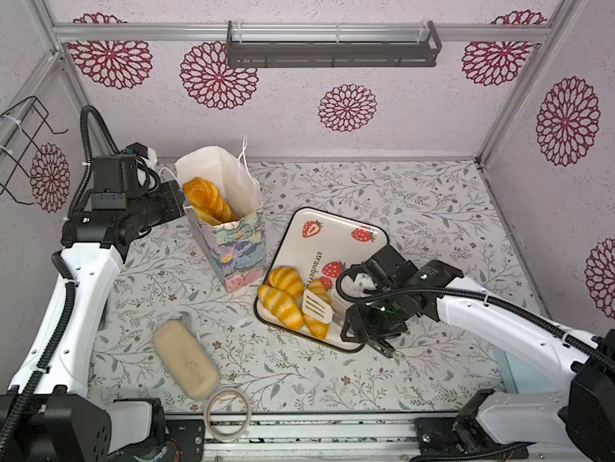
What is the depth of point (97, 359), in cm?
86.0
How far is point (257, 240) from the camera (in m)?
0.863
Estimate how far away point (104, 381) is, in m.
0.832
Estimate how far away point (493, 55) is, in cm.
102.1
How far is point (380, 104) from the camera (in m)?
1.141
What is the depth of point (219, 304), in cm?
94.1
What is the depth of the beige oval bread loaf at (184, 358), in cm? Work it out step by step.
Physical size: about 18.5 cm
Edge pixels: (158, 324), (210, 392)
Apparent size = sqrt((210 - 158)^2 + (392 - 324)^2) = 86 px
Focal length: about 400 px
Distance from the camera = focal length * physical size / apparent size = 400 * 18.5 / 86 = 86.0 cm
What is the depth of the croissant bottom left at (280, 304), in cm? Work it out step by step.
Physical size: about 13.0 cm
Edge pixels: (260, 284), (301, 325)
Apparent size = sqrt((301 - 260)^2 + (325 - 284)^2) = 58 px
Distance from the camera = focal length * physical size / apparent size = 400 * 13.0 / 58 = 89.7 cm
